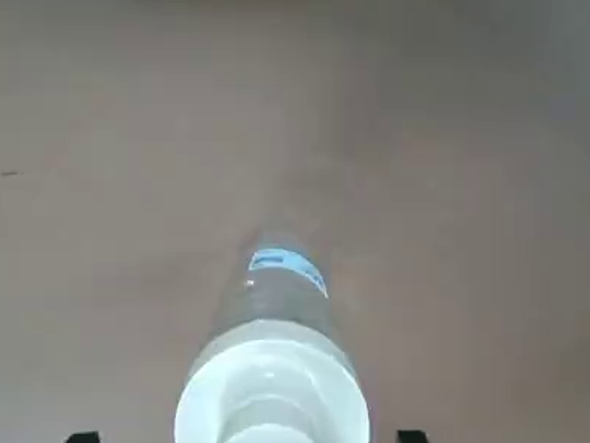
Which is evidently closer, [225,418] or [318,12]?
[225,418]

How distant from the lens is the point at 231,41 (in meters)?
0.369

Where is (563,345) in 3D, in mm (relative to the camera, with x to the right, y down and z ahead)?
(187, 86, 400)

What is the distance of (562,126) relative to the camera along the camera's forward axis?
38.2 centimetres

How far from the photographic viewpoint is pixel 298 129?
377 millimetres

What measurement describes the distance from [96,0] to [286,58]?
0.125 m

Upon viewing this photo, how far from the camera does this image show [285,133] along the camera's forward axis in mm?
377

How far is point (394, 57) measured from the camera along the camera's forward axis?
37.4 cm

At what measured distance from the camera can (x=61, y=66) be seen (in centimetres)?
36.8

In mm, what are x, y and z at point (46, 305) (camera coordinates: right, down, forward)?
(-169, 57, 386)

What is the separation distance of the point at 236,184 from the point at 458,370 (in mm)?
200

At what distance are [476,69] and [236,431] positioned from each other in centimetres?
31.1

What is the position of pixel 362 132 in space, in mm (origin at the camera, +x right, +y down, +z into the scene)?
(44, -58, 379)

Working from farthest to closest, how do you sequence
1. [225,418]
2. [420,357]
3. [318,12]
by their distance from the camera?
[420,357] → [318,12] → [225,418]

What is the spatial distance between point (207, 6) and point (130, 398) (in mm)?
267

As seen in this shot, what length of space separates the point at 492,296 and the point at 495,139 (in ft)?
0.346

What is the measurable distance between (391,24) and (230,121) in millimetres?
119

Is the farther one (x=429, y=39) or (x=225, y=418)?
(x=429, y=39)

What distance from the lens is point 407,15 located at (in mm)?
371

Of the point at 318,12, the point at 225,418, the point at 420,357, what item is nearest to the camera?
the point at 225,418

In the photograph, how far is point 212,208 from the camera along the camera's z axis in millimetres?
382

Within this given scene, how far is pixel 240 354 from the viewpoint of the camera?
0.164m
